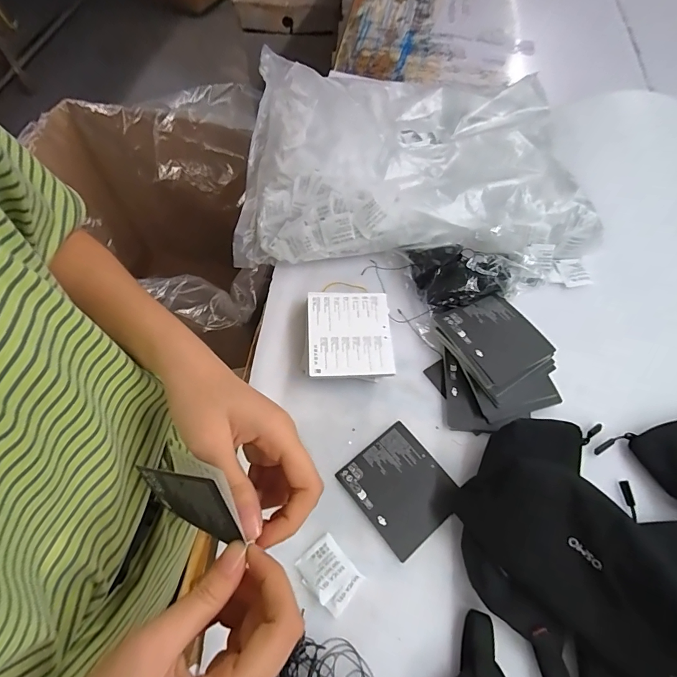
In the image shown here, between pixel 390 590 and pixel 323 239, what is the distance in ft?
1.231

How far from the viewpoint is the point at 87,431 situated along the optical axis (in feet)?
0.811

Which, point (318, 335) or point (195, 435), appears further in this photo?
point (318, 335)

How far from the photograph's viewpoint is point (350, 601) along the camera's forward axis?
13.49 inches

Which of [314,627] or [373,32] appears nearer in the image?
[314,627]

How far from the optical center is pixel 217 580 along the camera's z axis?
7.88 inches

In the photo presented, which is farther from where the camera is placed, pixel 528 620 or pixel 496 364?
pixel 496 364

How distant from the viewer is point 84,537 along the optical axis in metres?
0.258

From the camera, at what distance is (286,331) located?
0.478 m

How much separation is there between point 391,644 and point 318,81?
2.217 feet

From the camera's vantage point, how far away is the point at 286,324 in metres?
0.482

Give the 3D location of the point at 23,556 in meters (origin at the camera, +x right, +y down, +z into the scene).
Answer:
(-0.180, 0.125, 0.226)

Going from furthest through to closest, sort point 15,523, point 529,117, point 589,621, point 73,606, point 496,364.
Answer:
point 529,117 > point 496,364 > point 589,621 > point 73,606 > point 15,523

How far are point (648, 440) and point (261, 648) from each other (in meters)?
0.435

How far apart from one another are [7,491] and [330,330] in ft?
0.967

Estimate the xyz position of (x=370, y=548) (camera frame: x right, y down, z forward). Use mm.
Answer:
(29, 192, 362)

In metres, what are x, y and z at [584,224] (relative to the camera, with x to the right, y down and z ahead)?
(0.320, -0.148, 0.514)

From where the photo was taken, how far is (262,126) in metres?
0.581

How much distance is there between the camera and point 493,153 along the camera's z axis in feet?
1.790

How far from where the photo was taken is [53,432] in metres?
0.228

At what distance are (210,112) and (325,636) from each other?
0.950 meters

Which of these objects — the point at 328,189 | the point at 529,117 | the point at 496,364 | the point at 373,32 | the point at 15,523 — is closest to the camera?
the point at 15,523

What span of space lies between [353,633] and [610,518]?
0.754ft
